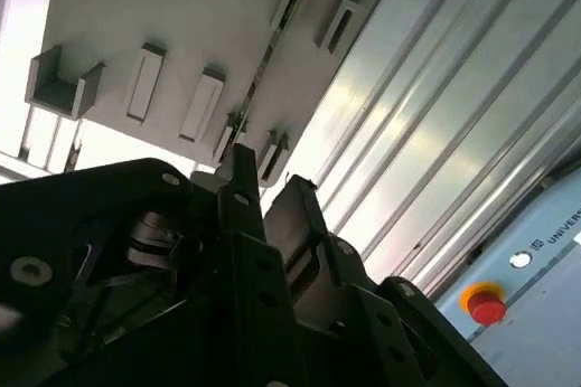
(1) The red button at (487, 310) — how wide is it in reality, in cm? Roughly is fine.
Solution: 3cm
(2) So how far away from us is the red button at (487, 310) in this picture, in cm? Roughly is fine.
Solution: 38cm
